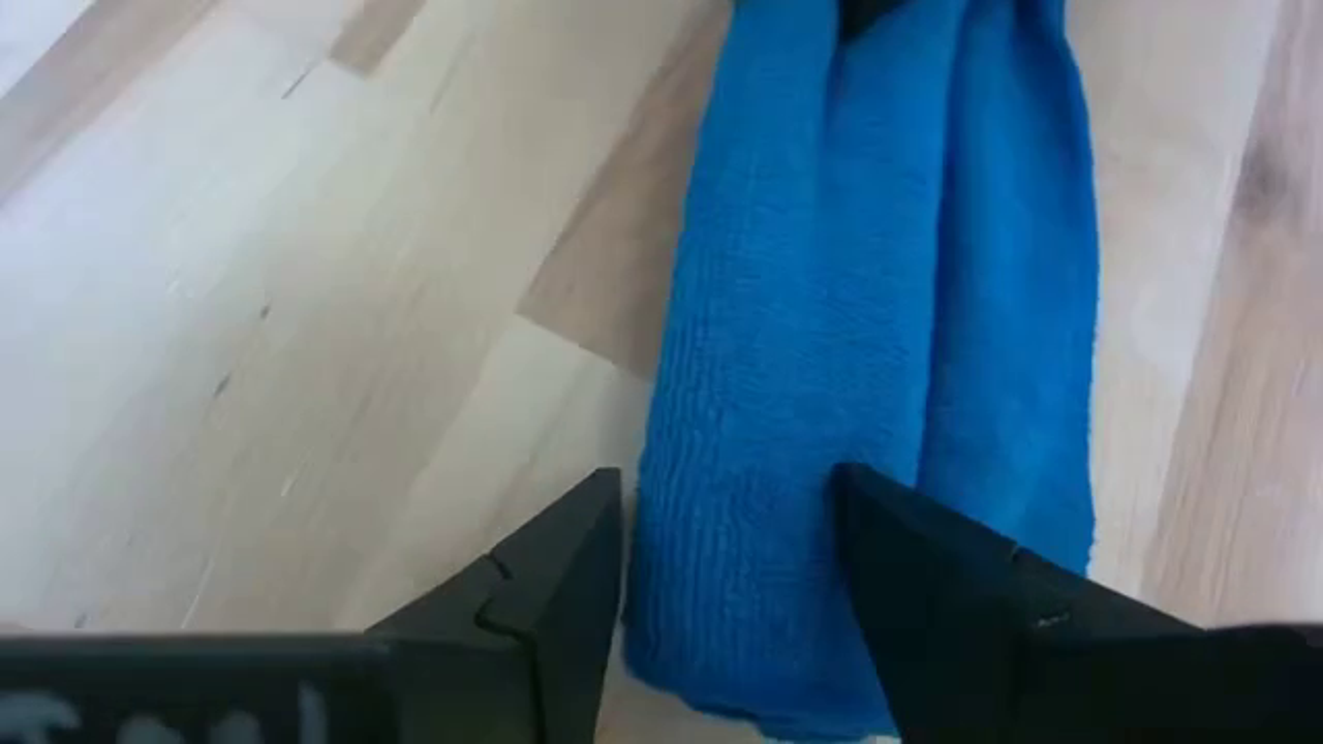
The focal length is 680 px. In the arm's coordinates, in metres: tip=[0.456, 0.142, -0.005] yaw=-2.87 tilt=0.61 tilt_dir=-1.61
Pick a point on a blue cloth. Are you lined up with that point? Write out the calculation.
Blue cloth: at (869, 354)
Going straight down, the gripper lands at: (731, 489)
Offset right in the picture ≈ 0.022 m
Offset up in the picture ≈ 0.022 m
Picture right, in the arm's axes = (cos(yaw), sin(yaw)) = (cos(-2.87), sin(-2.87)) = (-0.963, -0.268)
Picture up, in the arm's axes = (-sin(yaw), cos(yaw)) = (0.268, -0.963)
Move = offset right × picture right + offset up × picture up = 0.022 × (-0.963, -0.268) + 0.022 × (0.268, -0.963) = (-0.015, -0.027) m
New position = tip + move = (0.456, 0.142) + (-0.015, -0.027) = (0.441, 0.115) m
Length of the move = √((-0.015)² + (-0.027)²) = 0.031 m
Lined up (within 0.02 m)? 0.031 ≥ 0.02, so no
